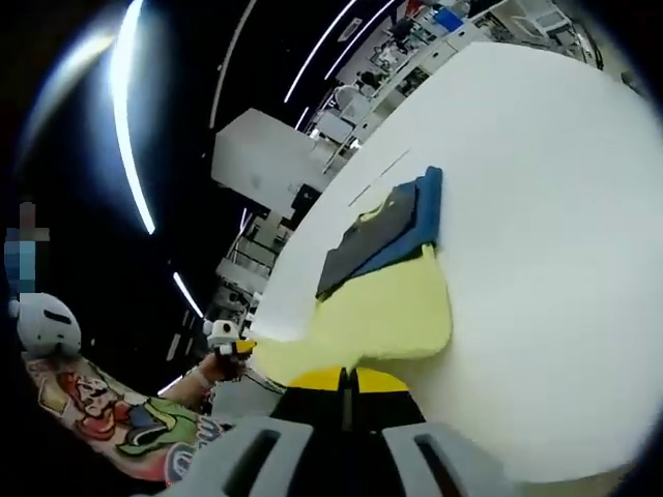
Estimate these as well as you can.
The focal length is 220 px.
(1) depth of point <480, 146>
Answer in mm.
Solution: roughly 238 millimetres
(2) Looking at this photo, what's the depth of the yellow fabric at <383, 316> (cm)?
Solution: roughly 25.6 centimetres
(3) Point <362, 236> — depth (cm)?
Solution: roughly 43.8 centimetres
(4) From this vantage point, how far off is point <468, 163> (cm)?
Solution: roughly 25.1 centimetres
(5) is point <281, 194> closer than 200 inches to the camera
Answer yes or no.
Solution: yes
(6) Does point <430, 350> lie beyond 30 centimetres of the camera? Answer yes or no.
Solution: no
